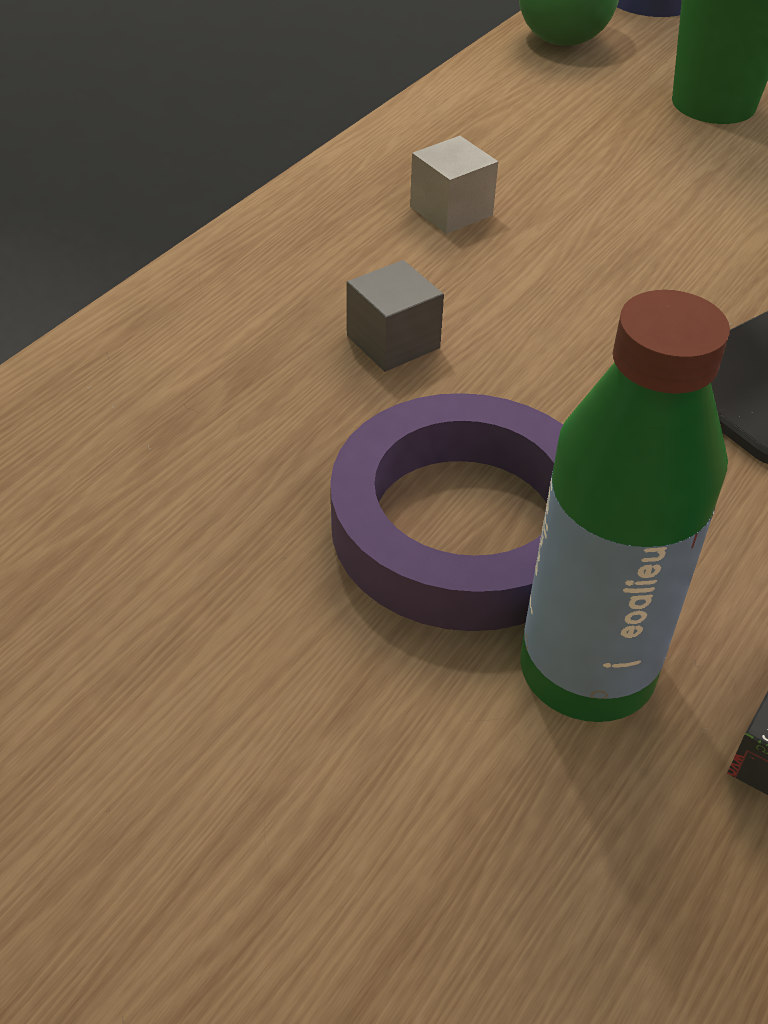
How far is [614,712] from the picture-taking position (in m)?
0.416

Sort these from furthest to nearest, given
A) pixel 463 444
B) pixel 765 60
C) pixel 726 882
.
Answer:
pixel 765 60 → pixel 463 444 → pixel 726 882

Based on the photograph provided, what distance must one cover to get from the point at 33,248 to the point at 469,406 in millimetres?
1476

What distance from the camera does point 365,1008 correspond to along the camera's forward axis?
34.8cm

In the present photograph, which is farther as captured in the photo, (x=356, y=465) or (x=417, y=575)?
(x=356, y=465)

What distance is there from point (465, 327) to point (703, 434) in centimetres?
25.8

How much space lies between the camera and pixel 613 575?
361mm

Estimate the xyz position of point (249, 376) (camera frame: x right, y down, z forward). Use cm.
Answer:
(-6.3, -6.4, 54.7)

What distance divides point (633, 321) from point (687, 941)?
0.195m

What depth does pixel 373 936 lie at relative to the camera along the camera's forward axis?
1.193 ft

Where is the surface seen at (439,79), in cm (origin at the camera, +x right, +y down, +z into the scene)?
(3.6, -28.1, 75.4)

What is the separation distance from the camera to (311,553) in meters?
0.472

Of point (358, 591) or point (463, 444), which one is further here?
point (463, 444)

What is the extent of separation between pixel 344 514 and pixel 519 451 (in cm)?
8.8

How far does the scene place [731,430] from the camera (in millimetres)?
519

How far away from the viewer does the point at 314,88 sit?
2179 mm

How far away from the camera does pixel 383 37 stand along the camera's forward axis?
2.331 m
